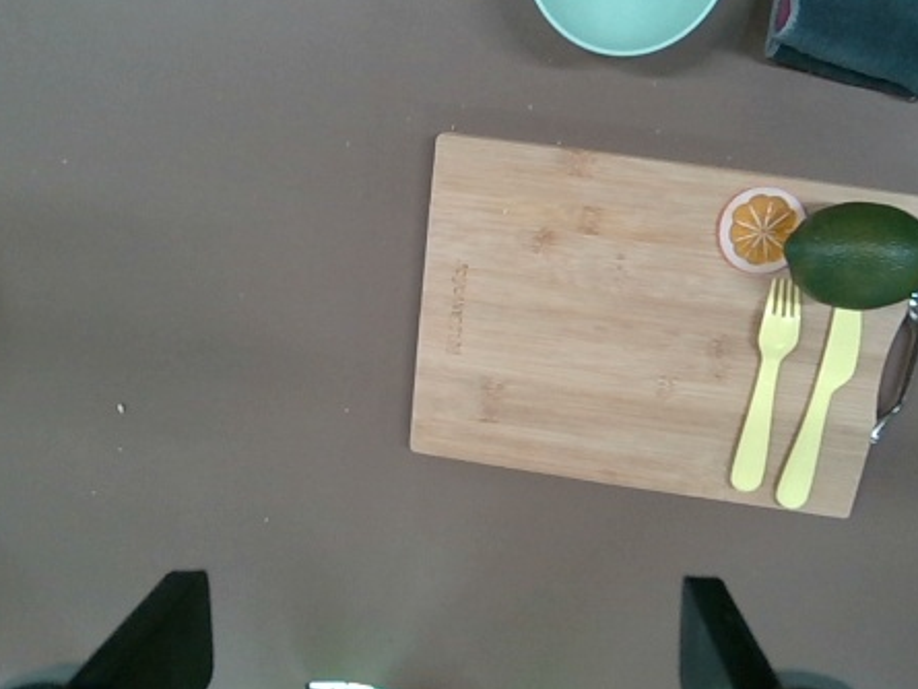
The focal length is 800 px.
### How far does the TCP still need to travel forward to reach the level of the orange slice, in millimetres? Just the number.
368

### What distance is the cutting board at (591,322) from the camera at, in millimetres? Just the number.
559

### Gripper-to-cutting board at (591,322) alignment offset, please. Use millimetres. Just the number. Positive means left and up.
(-74, +1)

